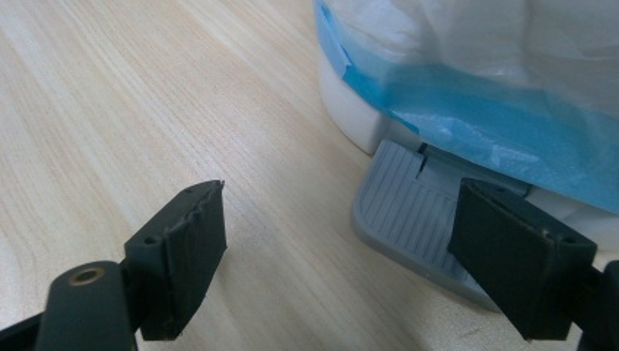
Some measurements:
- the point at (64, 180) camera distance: 116 millimetres
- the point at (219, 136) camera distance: 134 millimetres
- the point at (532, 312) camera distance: 65 millimetres
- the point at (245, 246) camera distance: 110 millimetres
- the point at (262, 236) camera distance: 113 millimetres
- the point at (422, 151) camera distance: 106 millimetres
